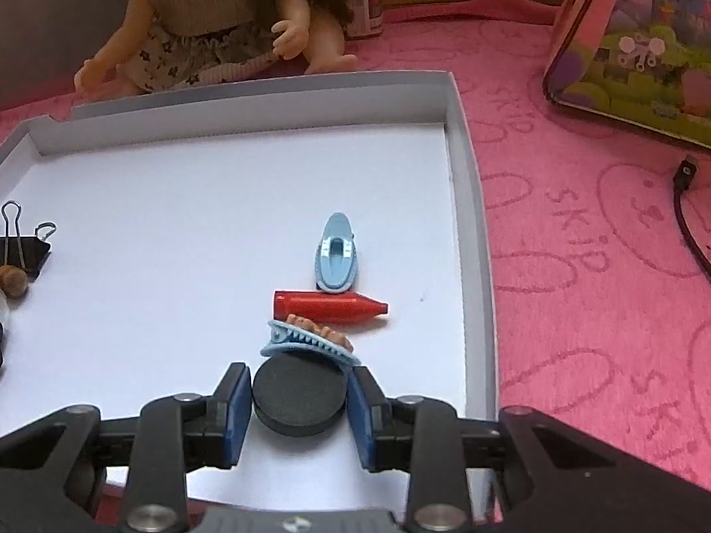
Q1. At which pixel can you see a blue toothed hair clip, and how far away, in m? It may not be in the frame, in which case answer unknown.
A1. 307,343, 0.179 m

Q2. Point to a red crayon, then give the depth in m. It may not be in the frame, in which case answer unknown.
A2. 330,307, 0.190 m

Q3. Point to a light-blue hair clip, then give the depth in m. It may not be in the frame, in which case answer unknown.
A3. 337,253, 0.211 m

